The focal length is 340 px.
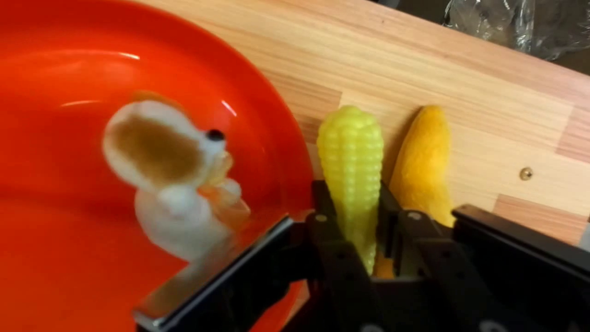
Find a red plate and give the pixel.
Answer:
[56, 152]

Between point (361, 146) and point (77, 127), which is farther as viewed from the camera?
point (77, 127)

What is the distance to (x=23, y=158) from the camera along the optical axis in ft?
0.562

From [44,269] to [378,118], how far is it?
201 mm

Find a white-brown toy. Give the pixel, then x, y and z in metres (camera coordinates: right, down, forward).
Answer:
(157, 152), at (-0.063, -0.006, 0.156)

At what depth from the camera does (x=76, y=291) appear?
0.188 meters

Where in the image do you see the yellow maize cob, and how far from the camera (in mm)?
(350, 147), 151 mm

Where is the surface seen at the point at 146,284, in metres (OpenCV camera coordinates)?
(-0.084, 0.067, 0.191)

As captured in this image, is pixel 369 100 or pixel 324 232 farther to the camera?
pixel 369 100

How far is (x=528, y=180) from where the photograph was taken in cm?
21.1

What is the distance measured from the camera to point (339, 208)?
0.471ft

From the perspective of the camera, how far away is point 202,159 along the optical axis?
0.160m

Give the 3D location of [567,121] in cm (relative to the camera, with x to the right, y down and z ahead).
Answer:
(16.5, -2.8, 20.6)

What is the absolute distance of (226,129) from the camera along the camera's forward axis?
0.185 m

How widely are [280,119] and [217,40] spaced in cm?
5.0

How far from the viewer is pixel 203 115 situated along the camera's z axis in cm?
18.0

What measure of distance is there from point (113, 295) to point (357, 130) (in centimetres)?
16.3

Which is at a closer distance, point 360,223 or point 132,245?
point 360,223

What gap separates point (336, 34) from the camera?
7.09 inches

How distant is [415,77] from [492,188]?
0.284 ft
